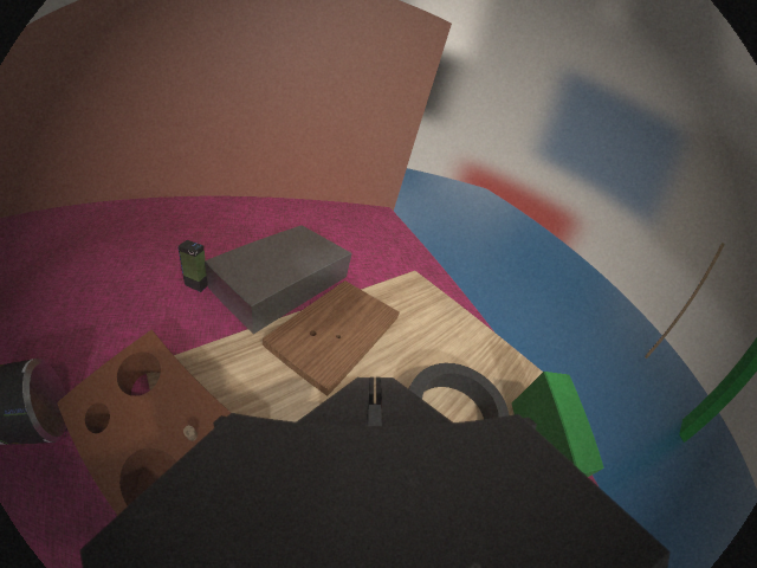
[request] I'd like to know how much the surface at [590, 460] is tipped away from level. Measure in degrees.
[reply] 0 deg
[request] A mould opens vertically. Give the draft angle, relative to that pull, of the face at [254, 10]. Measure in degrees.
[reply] 0 deg
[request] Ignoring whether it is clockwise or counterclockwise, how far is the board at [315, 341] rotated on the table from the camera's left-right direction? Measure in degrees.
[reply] 60 deg
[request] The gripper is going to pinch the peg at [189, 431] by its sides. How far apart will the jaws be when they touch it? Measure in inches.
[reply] 0.3 inches
